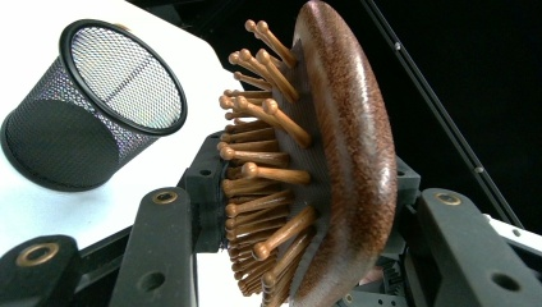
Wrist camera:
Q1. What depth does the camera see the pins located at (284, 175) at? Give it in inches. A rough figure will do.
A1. 3 inches.

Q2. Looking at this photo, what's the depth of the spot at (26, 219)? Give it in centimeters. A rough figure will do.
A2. 18 centimeters.

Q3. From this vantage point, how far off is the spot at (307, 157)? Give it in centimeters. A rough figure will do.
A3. 8 centimeters.

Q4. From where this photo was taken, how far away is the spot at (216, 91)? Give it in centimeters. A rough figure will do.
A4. 50 centimeters.

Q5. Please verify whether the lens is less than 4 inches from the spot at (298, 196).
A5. Yes.

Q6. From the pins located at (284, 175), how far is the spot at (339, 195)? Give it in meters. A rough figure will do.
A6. 0.02 meters.

